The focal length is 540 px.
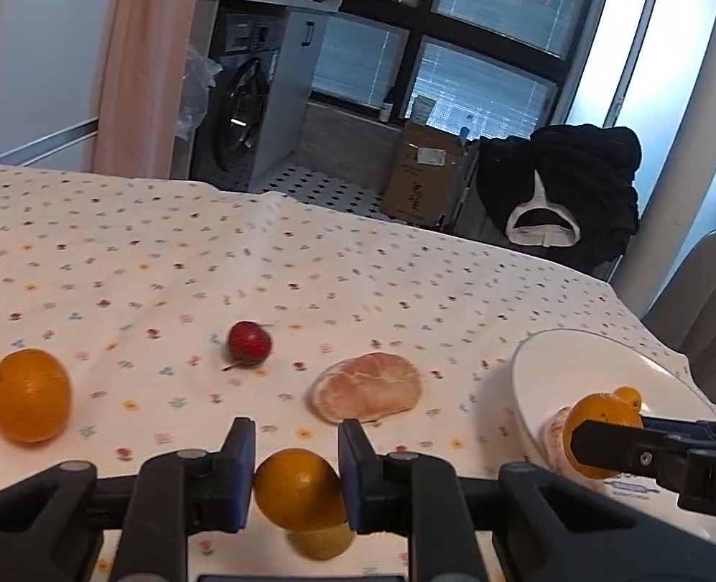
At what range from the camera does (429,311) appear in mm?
410

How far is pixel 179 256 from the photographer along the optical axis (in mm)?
370

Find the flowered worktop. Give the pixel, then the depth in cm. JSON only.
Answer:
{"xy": [90, 271], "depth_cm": 32.3}

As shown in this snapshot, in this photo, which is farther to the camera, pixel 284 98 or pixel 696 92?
pixel 284 98

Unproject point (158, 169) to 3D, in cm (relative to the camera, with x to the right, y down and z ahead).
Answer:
(-48.3, -30.2, 122.3)

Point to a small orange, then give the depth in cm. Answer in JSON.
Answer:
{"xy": [299, 490], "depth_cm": 12.5}

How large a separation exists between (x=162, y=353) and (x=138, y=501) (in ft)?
0.691

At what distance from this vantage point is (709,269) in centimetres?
109.9

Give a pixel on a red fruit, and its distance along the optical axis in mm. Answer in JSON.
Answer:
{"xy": [250, 343], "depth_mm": 286}

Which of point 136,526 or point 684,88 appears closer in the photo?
point 136,526

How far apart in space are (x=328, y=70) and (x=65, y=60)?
6.734 ft

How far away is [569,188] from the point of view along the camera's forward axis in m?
1.172

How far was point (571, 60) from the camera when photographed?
2.406 metres

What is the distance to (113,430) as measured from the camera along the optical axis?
22.2 cm

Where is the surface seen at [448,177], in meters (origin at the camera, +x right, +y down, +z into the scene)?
(0.431, -0.533, 2.461)

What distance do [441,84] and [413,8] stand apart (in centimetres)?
42.9

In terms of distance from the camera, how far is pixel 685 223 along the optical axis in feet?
3.828

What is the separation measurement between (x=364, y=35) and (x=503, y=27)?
2.409ft

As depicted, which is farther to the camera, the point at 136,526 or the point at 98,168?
the point at 98,168

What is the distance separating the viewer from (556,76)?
97.11 inches
